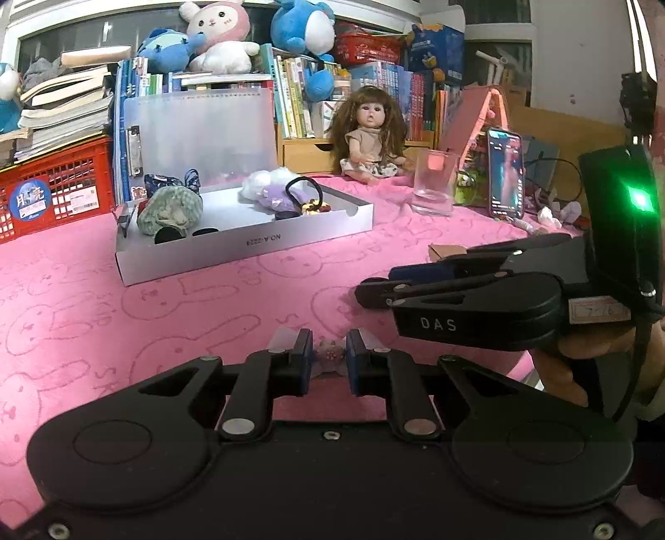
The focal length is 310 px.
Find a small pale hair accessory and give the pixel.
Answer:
[329,353]

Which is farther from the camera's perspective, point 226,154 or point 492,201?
point 226,154

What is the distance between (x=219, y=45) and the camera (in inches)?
22.39

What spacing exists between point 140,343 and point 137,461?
0.176 m

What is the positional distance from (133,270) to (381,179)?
569 mm

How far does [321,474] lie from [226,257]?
27.6 centimetres

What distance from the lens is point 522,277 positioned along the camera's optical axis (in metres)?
0.137

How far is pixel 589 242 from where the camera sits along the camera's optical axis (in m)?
0.123

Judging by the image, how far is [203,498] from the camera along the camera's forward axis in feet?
0.123

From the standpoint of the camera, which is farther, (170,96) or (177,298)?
(170,96)

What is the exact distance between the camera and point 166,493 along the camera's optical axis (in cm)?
3.6

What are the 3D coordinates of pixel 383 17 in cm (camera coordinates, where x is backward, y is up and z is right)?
(-82.4, 85.4, 18.3)

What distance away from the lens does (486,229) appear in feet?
1.431

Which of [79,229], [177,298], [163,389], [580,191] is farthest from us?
[580,191]

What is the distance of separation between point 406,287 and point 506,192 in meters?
0.422

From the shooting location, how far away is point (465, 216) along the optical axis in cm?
48.1

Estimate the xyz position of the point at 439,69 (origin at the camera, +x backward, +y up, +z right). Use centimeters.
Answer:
(-79.5, 60.2, 34.2)

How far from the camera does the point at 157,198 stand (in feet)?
1.069
